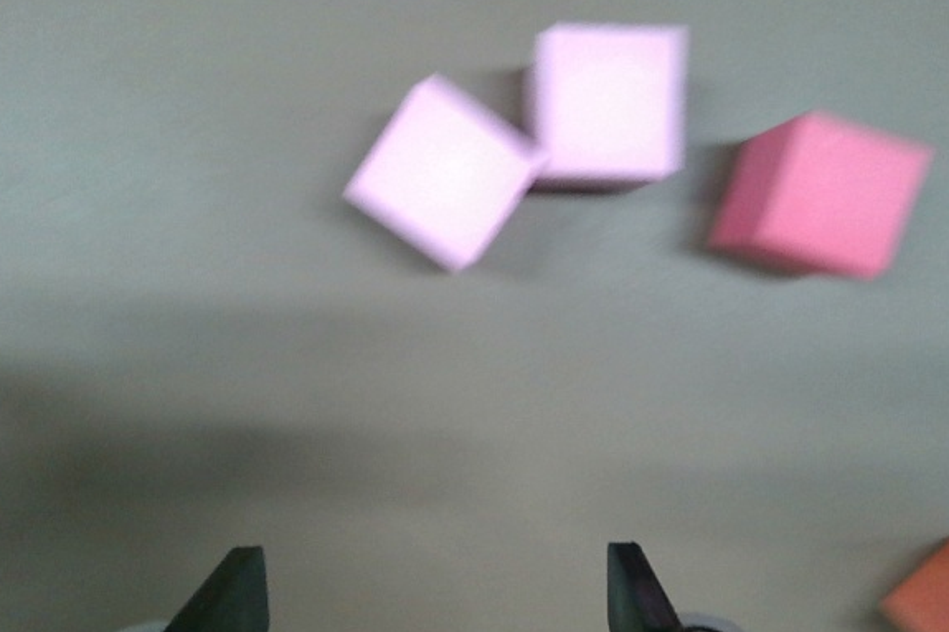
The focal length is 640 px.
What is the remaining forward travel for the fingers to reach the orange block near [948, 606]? Something like 15.8 cm.
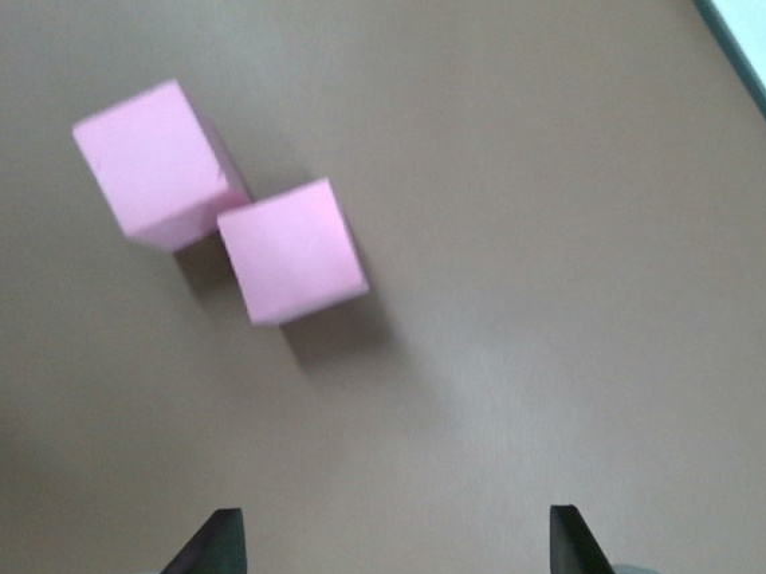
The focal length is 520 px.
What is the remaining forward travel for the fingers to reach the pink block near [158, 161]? Something like 12.1 cm.
